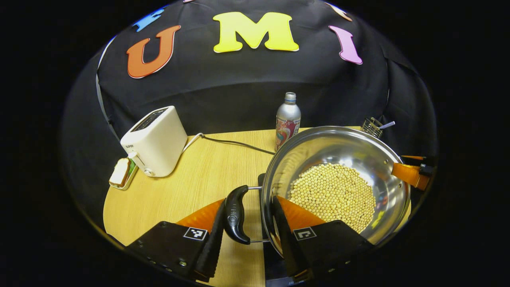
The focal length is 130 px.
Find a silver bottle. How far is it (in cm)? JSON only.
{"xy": [287, 119], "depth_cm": 27.4}
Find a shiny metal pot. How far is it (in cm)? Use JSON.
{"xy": [338, 147], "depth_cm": 20.1}
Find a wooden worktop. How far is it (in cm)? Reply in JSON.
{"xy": [207, 175], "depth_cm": 30.6}
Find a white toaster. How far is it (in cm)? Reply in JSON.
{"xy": [155, 139], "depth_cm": 24.4}
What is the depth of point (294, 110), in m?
0.267
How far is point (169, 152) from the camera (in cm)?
30.2
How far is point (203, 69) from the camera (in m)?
0.387
